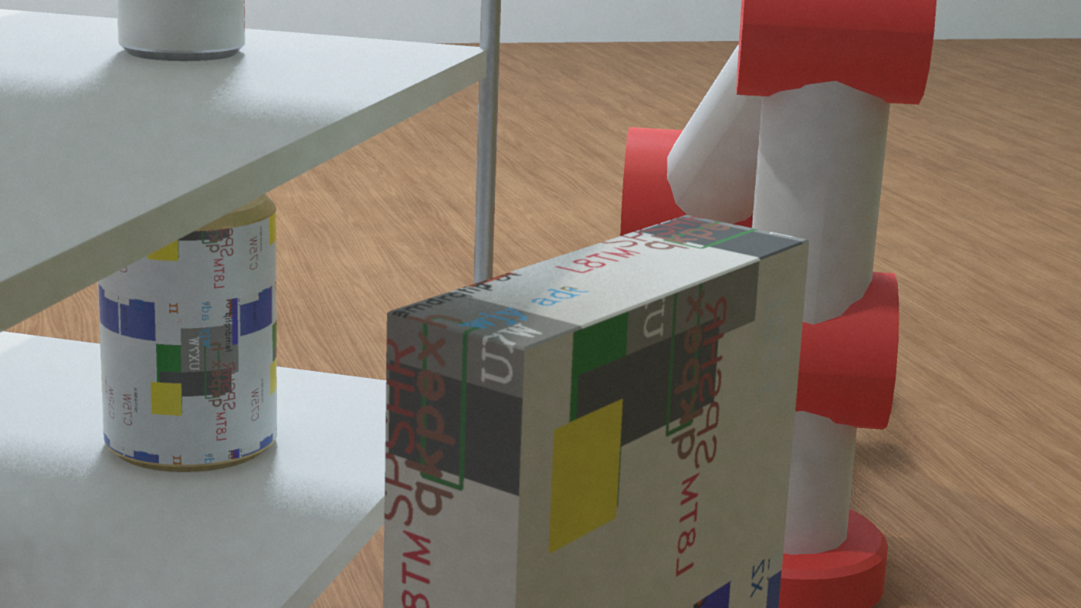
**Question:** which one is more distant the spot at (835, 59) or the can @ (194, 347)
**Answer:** The spot at (835, 59).

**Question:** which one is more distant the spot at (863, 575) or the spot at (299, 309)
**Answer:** The spot at (299, 309).

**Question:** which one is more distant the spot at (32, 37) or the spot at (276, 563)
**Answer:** The spot at (32, 37).

